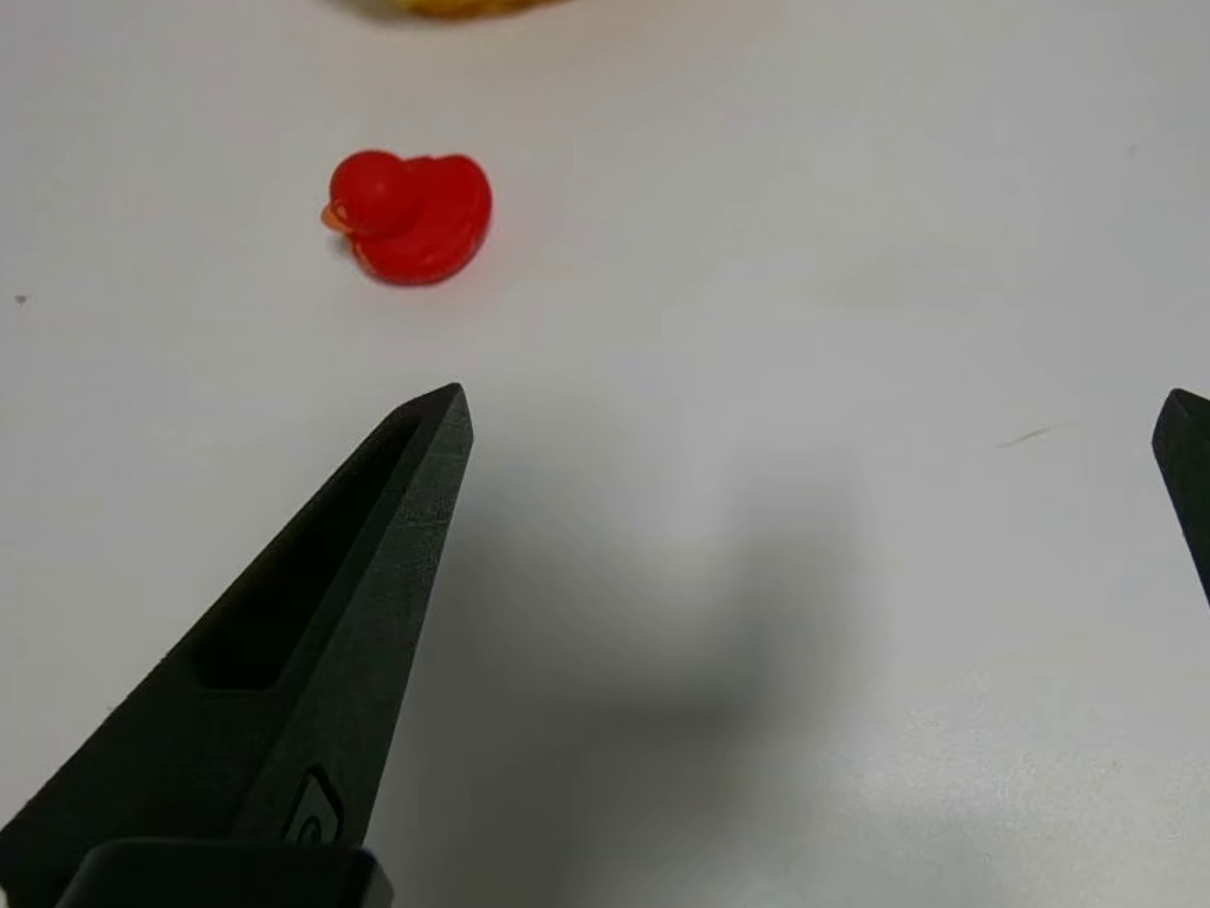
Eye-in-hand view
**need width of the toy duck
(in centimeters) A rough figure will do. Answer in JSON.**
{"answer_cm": 5}

